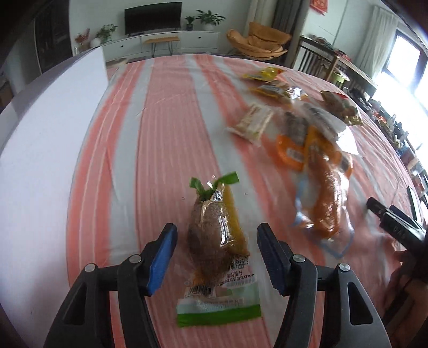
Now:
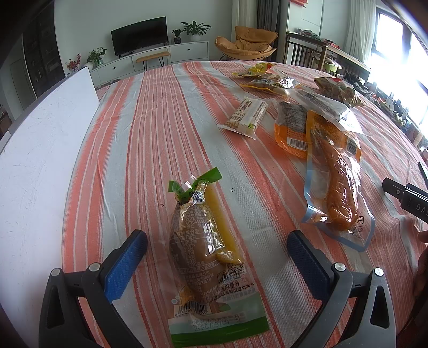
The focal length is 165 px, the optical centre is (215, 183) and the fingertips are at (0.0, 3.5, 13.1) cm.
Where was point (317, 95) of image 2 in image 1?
[321, 111]
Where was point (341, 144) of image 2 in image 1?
[335, 161]
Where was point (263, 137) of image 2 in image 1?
[266, 145]
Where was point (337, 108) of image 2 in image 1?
[337, 127]
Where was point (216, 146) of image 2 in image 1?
[223, 147]
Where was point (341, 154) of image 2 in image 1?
[333, 170]
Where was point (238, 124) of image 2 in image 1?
[245, 130]
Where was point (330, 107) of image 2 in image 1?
[331, 126]
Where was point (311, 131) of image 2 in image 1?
[310, 145]
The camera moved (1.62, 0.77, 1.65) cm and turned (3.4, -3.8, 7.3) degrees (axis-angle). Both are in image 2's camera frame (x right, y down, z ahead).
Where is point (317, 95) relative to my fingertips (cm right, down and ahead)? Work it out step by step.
Match in image 1: (321, 111)
Lens distortion: too large to triangulate
Depth ≈ 19.9 cm
Right of the camera ≈ 16.3 cm
Down from the camera ≈ -14.1 cm
Offset = (right, down, depth) - fingertips = (16.3, -14.1, 19.9) - (0.0, 3.5, 13.1) = (16.3, -17.6, 6.8) cm
Would the fingertips close on that exact spot? no
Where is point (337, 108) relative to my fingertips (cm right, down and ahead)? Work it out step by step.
Match in image 1: (337, 127)
Lens distortion: too large to triangulate
Depth ≈ 16.6 cm
Right of the camera ≈ 17.0 cm
Down from the camera ≈ -10.6 cm
Offset = (right, down, depth) - fingertips = (17.0, -10.6, 16.6) - (0.0, 3.5, 13.1) = (17.0, -14.1, 3.5) cm
Would the fingertips close on that exact spot? no
